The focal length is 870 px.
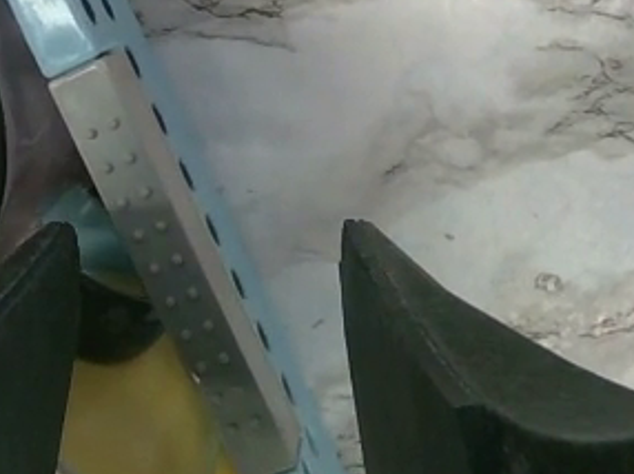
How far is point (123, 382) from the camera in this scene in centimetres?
15.7

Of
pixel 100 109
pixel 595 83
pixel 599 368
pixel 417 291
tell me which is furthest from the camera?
pixel 599 368

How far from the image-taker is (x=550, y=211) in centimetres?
22.5

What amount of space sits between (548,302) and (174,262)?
0.394ft

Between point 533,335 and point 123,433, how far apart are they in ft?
0.404

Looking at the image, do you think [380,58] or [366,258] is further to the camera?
[380,58]

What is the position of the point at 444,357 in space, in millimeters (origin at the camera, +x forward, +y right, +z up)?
(89, 12, -12)

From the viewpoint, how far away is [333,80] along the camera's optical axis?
0.718 feet

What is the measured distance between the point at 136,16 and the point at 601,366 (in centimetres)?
15.1

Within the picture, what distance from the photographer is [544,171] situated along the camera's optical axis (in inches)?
8.72

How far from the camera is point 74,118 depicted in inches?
5.51

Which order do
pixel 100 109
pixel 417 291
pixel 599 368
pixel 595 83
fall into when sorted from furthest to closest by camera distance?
pixel 599 368 > pixel 595 83 > pixel 100 109 > pixel 417 291

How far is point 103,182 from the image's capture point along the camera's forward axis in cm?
14.2

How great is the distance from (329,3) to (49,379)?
128 mm

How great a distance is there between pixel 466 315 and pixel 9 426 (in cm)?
5.4

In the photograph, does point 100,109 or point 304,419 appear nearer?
point 100,109

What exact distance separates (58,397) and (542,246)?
0.140 m

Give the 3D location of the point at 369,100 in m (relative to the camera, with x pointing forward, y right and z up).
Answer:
(0.220, 0.013, 0.035)

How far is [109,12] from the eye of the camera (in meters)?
0.198

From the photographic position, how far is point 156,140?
14.8cm

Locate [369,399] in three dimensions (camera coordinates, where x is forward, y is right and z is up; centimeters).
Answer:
(11.6, 0.6, -2.1)

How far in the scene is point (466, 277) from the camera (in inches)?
9.13

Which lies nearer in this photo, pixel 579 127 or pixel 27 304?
pixel 27 304
